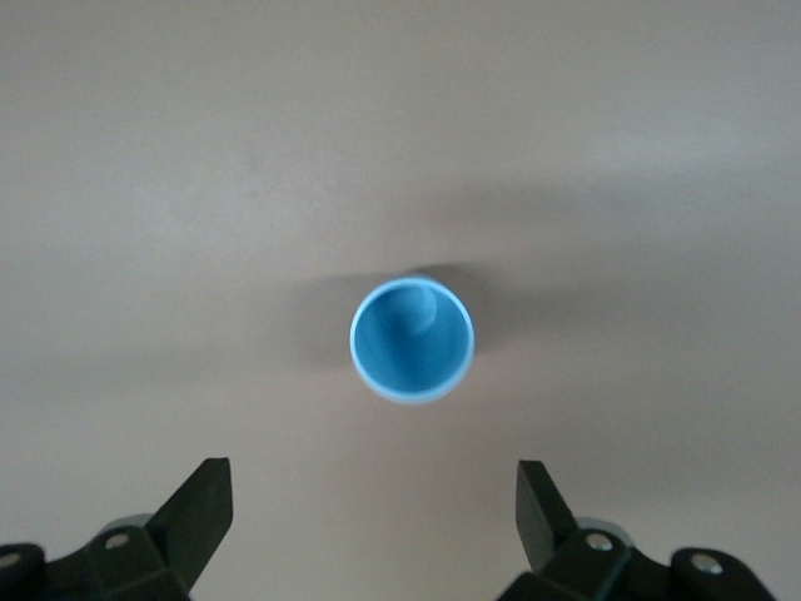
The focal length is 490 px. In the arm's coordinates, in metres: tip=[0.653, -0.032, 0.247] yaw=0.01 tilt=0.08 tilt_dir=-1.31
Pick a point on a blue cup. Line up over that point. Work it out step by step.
Blue cup: pixel (413, 338)
Where the gripper would land: (386, 335)
Gap right in the image: about 0.022 m
Gap up in the image: about -0.003 m
Image right, in the arm's axes = (cos(yaw), sin(yaw)) = (cos(0.01), sin(0.01)) = (1.000, 0.010)
Image up, in the arm's axes = (-sin(yaw), cos(yaw)) = (-0.010, 1.000)
Move = gap right * image right + gap up * image up = 0.022 * (1.000, 0.010) + (-0.003) * (-0.010, 1.000) = (0.022, -0.003) m
Target = tip + move = (0.653, -0.032) + (0.022, -0.003) = (0.675, -0.035) m
Distance to move = sqrt(0.022^2 + (-0.003)^2) = 0.022 m
Lined up to begin with (within 0.02 m)? 0.022 >= 0.02, so no
